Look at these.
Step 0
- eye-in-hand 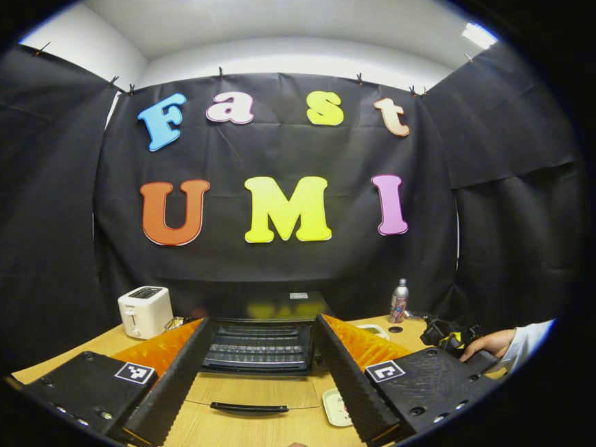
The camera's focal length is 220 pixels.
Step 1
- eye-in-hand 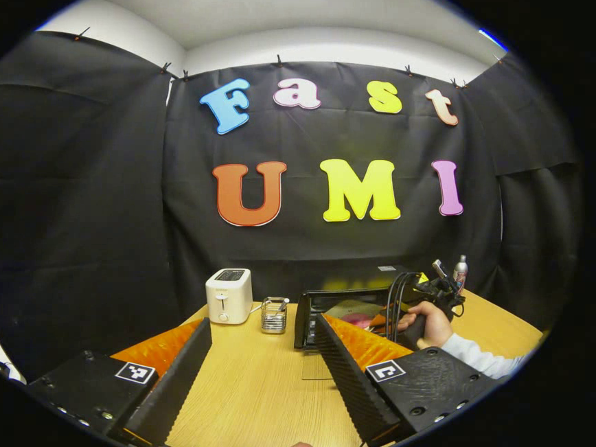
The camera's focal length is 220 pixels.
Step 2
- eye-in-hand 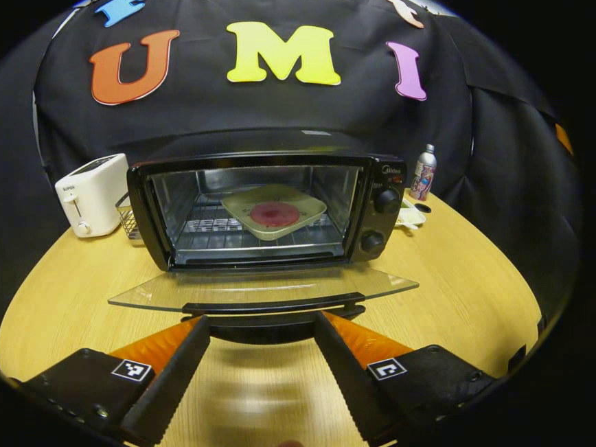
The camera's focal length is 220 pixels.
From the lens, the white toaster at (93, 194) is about 268 mm away.
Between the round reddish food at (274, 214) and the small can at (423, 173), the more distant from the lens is the small can.
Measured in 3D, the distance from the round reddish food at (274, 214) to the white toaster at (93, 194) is 346 mm.
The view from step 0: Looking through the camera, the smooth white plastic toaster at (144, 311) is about 444 mm away.
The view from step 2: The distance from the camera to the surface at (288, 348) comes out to 207 mm.
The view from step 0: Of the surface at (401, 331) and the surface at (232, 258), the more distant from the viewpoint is the surface at (232, 258).
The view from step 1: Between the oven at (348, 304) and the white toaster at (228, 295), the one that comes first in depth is the oven.
